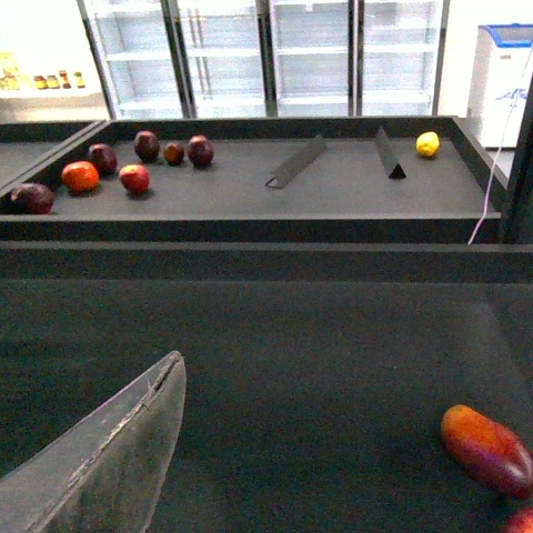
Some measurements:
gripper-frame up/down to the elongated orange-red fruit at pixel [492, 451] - 338 millimeters down.
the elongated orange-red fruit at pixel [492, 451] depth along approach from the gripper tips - 241 millimeters.
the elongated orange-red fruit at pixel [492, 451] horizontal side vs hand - Right.
